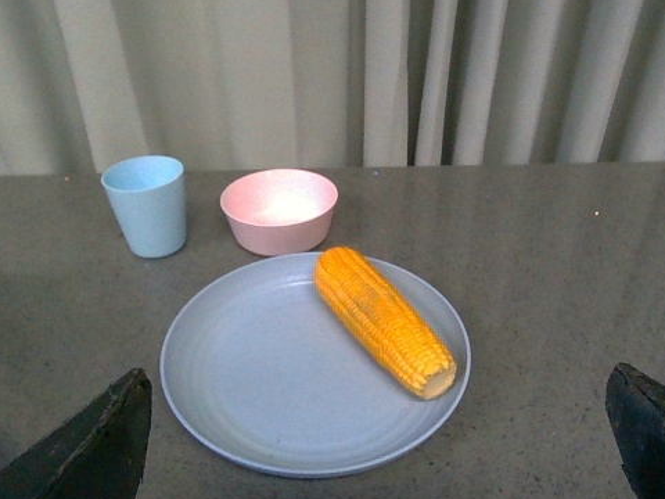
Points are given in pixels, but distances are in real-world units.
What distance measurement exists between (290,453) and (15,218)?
47.5cm

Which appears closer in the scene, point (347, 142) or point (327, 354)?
point (327, 354)

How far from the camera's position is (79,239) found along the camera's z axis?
60.0 cm

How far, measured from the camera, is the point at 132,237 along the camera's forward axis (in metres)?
0.552

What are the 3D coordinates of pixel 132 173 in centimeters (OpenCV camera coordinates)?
(-20.5, -7.7, 56.6)

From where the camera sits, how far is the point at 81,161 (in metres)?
0.760

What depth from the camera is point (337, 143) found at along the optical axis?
74.1cm

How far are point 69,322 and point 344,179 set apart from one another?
1.235ft

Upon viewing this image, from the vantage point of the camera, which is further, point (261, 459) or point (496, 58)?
point (496, 58)

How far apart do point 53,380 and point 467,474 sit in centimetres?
31.1

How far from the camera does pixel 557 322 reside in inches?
18.73

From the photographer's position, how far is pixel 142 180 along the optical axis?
0.571m

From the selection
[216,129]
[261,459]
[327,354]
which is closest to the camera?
[261,459]

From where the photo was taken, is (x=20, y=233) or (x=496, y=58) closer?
(x=20, y=233)

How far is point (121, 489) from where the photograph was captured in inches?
3.38

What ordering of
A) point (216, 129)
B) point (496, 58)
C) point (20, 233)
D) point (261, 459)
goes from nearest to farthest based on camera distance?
1. point (261, 459)
2. point (20, 233)
3. point (496, 58)
4. point (216, 129)

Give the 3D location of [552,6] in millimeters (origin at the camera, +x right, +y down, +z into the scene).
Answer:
(250, -277, 628)

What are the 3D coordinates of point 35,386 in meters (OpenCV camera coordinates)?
(-0.225, 0.104, 0.413)

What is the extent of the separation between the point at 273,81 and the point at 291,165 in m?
0.116

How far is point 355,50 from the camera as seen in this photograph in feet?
2.203

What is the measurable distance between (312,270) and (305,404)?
14.3 centimetres

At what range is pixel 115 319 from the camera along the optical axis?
1.584 feet

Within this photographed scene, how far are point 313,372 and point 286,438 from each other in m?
0.064
